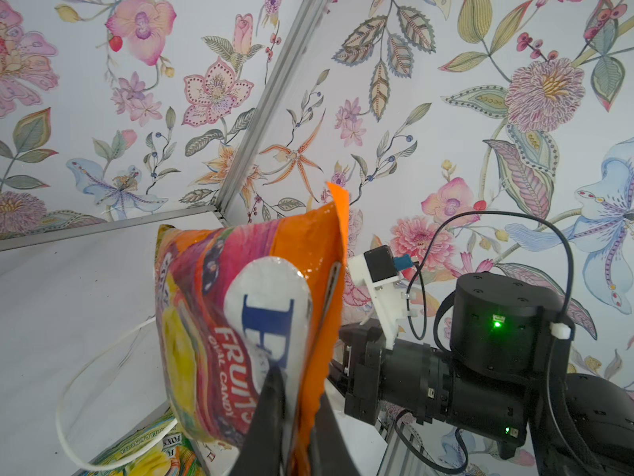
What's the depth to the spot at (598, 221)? It's roughly 43 cm from the lens.
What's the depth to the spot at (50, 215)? It's roughly 48 cm from the lens.
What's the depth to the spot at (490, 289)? It's roughly 23 cm from the lens.
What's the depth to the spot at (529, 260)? It's roughly 49 cm from the lens.
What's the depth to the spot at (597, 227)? It's roughly 44 cm from the lens.
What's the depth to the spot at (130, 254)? It's roughly 54 cm from the lens.
